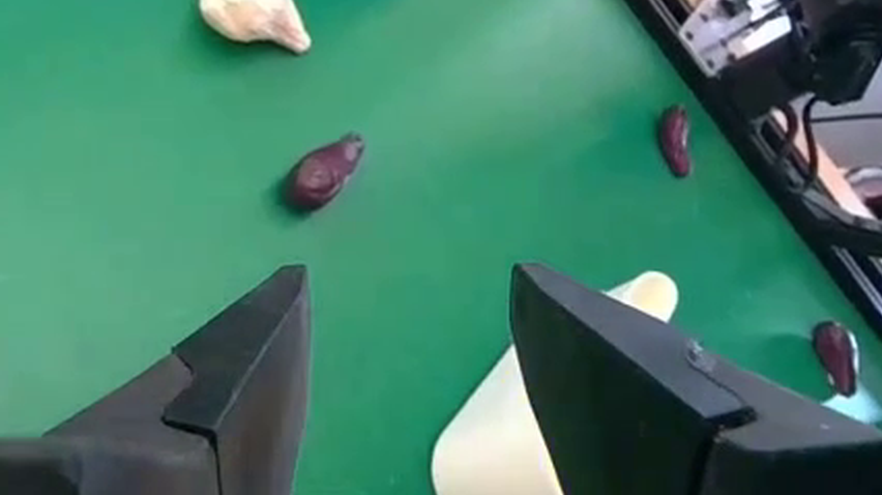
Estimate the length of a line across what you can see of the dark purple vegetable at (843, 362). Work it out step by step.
True size ≈ 5.5 cm
Edges: (824, 324), (857, 389)
Size in the image = √((857 - 824)² + (389 - 324)²) = 73 px
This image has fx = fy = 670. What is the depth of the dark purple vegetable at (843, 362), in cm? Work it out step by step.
Distance = focal length × true size / size in the image = 670 × 5.5 / 73 = 50.5 cm
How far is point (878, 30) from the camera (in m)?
0.504
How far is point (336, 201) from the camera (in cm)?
33.7
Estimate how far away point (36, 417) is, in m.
0.231
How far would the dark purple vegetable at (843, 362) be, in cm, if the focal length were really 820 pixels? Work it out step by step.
Distance = focal length × true size / size in the image = 820 × 5.5 / 73 = 61.8 cm
